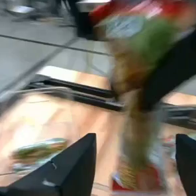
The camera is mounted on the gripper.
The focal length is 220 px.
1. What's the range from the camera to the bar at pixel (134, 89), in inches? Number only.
3.9
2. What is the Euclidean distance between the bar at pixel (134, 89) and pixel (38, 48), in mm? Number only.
3258
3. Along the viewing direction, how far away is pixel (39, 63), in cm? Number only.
277.8
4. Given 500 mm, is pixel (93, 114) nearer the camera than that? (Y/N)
N
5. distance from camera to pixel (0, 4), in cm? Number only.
491.8
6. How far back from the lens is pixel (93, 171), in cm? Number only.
9.7
